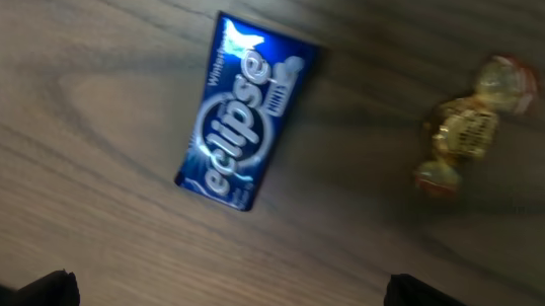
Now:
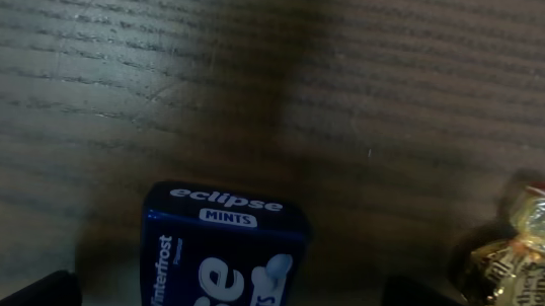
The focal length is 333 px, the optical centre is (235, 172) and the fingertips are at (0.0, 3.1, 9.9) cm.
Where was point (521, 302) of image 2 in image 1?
[460, 138]
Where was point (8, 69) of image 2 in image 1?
out of view
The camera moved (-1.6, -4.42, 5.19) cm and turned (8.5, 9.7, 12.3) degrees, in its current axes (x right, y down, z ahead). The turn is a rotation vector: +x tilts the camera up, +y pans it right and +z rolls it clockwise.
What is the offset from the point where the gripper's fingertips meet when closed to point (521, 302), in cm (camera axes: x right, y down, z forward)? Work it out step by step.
Same point in image 1: (460, 138)
Lens distortion: small
Without the rotation = (460, 138) rotated by (-8.5, -9.7, -12.3) degrees = (378, 151)
Parallax in y = 151 − 302 = -151 px
Pixels from centre = 151 − 172 = -21 px
Depth = (focal length × move down − pixels from centre × move ahead) / parallax = (333 × (-4.42) − (-21) × 5.19) / (-151) = (-1471.86 − (-108.99)) / (-151) = -1362.87 / (-151) = 9.0 cm
Right of the camera = (x − centre x) × depth / focal length = (521 − 235) × 9.0 / 333 = 7.7 cm
Down from the camera = (y − centre y) × depth / focal length = (302 − 172) × 9.0 / 333 = 3.5 cm
Offset = (right, down, depth) − fingertips = (7.7, 3.5, 9.0) − (0.0, 3.1, 9.9) = (7.7, 0.4, -0.9) cm
Would the fingertips close on that exact spot? no
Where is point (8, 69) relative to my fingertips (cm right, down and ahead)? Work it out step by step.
Same point in image 1: out of view, so can't triangulate
Estimated depth ≈ 8.4 cm
Right of the camera = (x − centre x) × depth / focal length = (8 − 235) × 8.4 / 333 = -5.7 cm
Down from the camera = (y − centre y) × depth / focal length = (69 − 172) × 8.4 / 333 = -2.6 cm
Offset = (right, down, depth) − fingertips = (-5.7, -2.6, 8.4) − (0.0, 3.1, 9.9) = (-5.7, -5.7, -1.5) cm
Would the fingertips close on that exact spot? no
